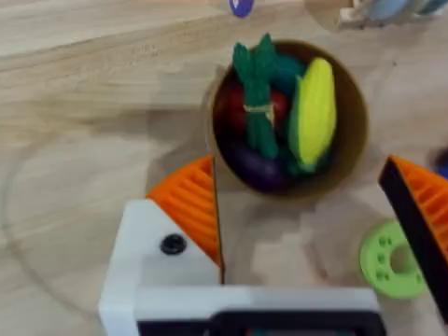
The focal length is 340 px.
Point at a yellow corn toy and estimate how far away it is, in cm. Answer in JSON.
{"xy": [314, 112], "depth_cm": 27.8}
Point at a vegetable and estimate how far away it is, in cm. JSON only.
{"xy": [258, 97], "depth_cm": 30.6}
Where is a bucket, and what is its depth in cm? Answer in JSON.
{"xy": [346, 159], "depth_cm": 31.4}
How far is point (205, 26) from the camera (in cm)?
39.0
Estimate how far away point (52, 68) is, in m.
0.359
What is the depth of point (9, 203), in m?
0.339
